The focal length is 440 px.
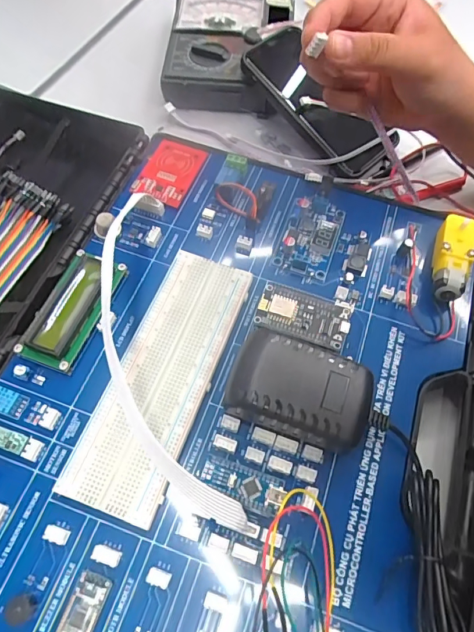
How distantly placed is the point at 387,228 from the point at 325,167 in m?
0.087

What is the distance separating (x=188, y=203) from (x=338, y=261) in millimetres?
121

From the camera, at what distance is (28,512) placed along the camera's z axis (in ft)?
0.776

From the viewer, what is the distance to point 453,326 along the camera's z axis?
0.945 ft

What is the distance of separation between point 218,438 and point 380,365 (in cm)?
11.3

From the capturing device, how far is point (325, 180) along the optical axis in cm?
33.0

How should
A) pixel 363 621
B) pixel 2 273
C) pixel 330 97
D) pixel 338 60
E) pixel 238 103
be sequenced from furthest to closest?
pixel 238 103, pixel 2 273, pixel 330 97, pixel 338 60, pixel 363 621

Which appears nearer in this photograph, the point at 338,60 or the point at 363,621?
the point at 363,621

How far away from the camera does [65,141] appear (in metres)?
0.378

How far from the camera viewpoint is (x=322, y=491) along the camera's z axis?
9.45 inches

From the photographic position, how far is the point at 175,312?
28.1 centimetres

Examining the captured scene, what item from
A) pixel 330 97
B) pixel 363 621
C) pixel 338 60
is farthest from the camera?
pixel 330 97

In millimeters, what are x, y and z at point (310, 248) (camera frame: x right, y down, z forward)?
(53, -49, 312)

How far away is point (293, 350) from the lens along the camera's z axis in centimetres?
24.4

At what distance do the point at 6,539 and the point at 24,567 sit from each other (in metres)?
0.017

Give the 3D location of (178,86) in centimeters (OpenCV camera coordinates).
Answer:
(-5.4, -21.3, 40.4)

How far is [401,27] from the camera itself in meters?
0.254

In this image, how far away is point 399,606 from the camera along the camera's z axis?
0.735ft

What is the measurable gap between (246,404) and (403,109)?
222mm

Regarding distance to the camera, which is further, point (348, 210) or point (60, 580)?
point (348, 210)

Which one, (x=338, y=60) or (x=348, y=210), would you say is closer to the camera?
(x=338, y=60)

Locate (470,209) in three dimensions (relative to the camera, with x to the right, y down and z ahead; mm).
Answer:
(206, -94, 379)

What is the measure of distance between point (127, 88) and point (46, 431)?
0.364m
